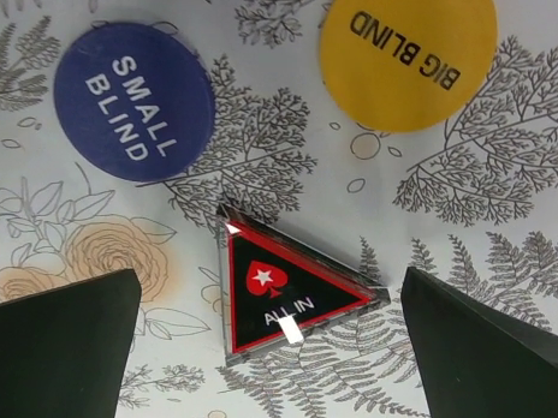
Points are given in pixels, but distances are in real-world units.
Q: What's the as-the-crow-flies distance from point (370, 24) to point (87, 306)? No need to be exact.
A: Around 10 centimetres, point to point.
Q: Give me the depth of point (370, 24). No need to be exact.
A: 13 centimetres from the camera.
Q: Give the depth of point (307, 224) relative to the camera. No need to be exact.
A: Around 16 centimetres.
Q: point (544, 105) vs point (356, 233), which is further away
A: It's point (356, 233).
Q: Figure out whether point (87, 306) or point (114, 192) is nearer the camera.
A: Point (87, 306), it seems.
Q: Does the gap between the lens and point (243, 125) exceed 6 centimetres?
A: yes
